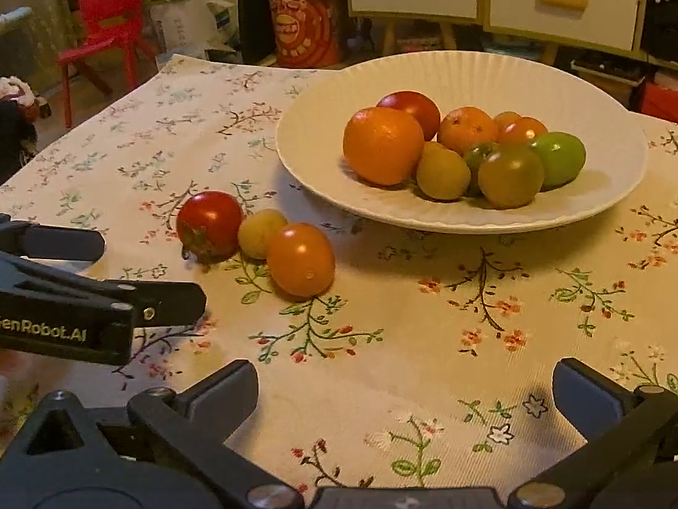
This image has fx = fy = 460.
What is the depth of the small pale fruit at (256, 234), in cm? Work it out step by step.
Actual span ≈ 2.7 cm
Opposite edges: (244, 256), (272, 209)
Apparent span = √((272 - 244)² + (256 - 209)²) = 55 px
Distance = focal length · actual span / apparent span = 460 · 2.7 / 55 = 22.6 cm
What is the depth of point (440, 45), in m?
1.131
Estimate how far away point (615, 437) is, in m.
0.069
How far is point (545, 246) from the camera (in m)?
0.216
